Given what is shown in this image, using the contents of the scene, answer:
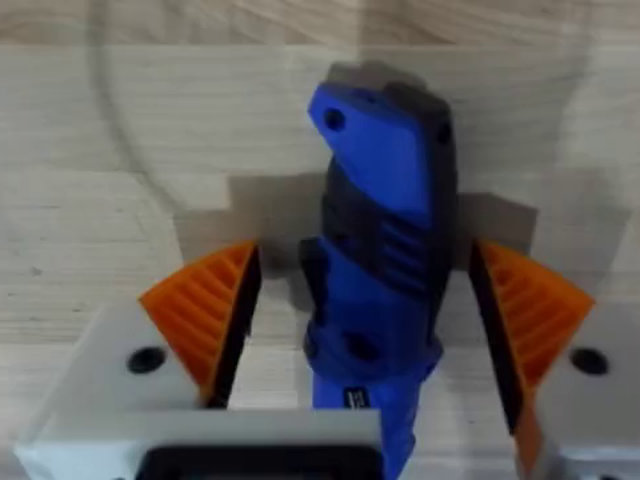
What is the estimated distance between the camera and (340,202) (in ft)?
0.514

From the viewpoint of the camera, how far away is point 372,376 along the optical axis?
198mm

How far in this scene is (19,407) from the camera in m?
0.272

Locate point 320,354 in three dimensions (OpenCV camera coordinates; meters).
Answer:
(0.001, 0.047, 0.204)

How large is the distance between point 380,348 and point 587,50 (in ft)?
0.406

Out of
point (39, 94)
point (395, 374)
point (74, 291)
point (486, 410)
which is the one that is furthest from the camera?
point (486, 410)

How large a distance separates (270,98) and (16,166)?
10.2 cm

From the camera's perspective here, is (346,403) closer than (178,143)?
No

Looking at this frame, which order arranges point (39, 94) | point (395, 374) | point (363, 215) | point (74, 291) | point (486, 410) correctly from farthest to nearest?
point (486, 410)
point (74, 291)
point (395, 374)
point (39, 94)
point (363, 215)

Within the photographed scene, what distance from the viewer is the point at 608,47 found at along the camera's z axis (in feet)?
0.502

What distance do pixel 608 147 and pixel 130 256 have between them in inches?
7.67

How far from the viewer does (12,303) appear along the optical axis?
0.232 meters

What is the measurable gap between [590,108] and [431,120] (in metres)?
0.064

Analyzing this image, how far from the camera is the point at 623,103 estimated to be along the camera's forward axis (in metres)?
0.162

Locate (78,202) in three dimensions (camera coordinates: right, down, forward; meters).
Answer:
(-0.095, -0.015, 0.200)

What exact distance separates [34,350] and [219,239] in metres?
0.118

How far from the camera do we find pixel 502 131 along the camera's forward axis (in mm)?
171

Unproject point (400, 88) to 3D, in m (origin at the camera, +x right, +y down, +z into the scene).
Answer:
(0.026, -0.049, 0.156)

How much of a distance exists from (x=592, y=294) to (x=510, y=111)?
97 millimetres

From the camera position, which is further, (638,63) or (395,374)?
(395,374)

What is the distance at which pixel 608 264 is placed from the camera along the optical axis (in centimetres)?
19.8

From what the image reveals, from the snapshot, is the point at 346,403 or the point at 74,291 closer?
the point at 346,403

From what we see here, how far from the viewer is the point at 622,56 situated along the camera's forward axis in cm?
15.4
